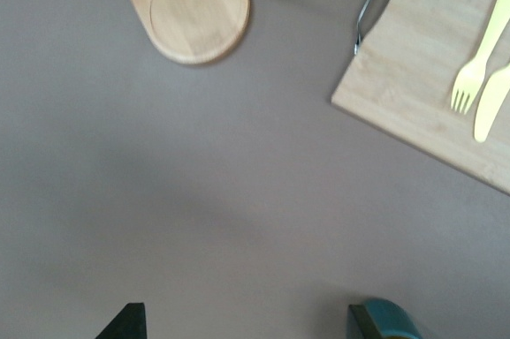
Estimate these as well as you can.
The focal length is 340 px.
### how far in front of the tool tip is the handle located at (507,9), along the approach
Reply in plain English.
The handle located at (507,9) is 208 mm ahead.

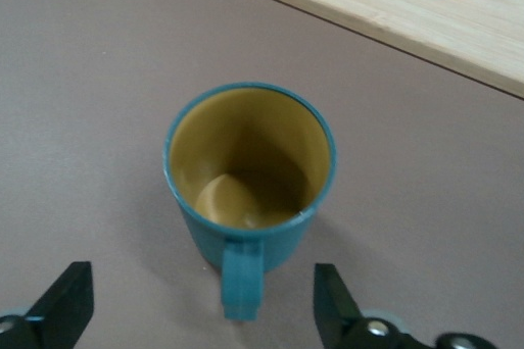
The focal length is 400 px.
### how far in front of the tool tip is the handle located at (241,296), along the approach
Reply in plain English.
The handle located at (241,296) is 8 mm ahead.

